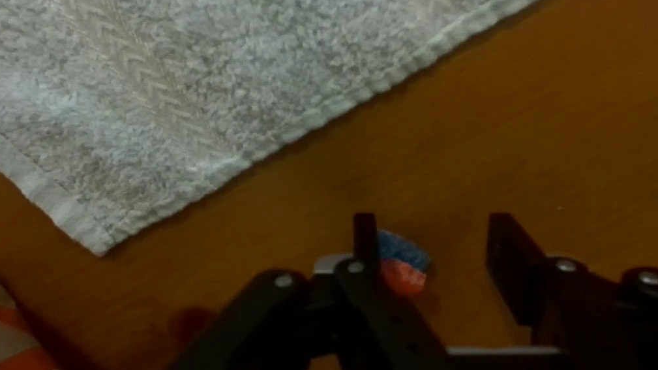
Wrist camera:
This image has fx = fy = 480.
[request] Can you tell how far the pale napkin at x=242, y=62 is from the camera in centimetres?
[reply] 15.3 centimeters
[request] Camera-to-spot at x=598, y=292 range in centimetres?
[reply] 10.7 centimeters
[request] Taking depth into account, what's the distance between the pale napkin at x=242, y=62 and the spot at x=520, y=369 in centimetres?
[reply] 11.7 centimeters
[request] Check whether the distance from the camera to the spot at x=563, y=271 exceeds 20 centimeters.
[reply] nope
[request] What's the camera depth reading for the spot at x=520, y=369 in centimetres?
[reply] 9.0 centimeters
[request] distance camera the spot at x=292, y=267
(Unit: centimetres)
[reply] 19.2 centimeters
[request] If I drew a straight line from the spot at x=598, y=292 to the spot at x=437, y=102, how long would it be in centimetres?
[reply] 8.2 centimeters
